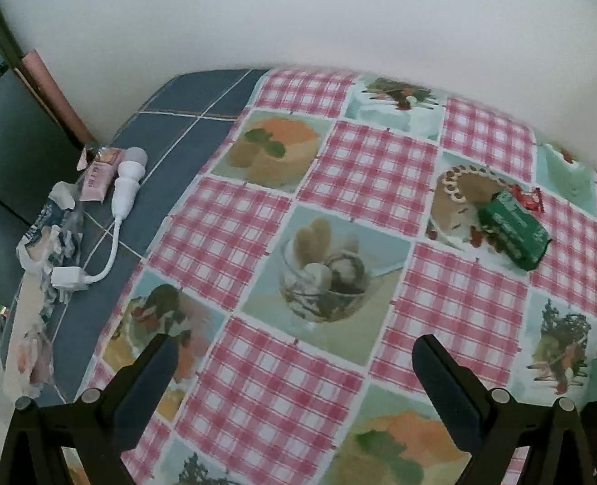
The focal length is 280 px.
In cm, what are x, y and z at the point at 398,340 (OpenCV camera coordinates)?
(8.0, 7.7, 20.1)

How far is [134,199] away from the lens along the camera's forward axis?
0.325m

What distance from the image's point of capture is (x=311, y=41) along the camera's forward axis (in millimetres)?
351

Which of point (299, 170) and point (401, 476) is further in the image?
point (299, 170)

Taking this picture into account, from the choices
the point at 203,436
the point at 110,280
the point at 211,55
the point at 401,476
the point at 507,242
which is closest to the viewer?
the point at 401,476

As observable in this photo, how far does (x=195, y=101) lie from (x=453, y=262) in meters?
0.463

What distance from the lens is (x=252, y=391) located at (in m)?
0.200

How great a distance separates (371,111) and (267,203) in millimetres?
171

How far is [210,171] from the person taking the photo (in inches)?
12.74

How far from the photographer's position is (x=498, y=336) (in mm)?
183

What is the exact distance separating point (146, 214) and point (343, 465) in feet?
1.121

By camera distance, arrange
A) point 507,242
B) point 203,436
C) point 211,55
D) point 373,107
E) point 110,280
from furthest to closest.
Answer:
point 211,55
point 373,107
point 110,280
point 507,242
point 203,436

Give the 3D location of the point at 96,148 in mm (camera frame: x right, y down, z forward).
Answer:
(-332, -161, 355)

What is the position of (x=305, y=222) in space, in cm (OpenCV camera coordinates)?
(0.7, -1.9, 26.6)

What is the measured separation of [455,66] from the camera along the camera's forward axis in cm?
27.6

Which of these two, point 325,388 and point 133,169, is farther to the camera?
point 133,169

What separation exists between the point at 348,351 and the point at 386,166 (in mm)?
191

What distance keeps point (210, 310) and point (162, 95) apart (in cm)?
48.1

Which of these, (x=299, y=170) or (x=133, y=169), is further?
(x=133, y=169)

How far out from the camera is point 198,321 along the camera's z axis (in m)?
0.236

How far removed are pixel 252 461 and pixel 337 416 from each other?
0.263 ft

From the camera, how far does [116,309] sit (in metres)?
0.257

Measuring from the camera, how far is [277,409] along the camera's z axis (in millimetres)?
190
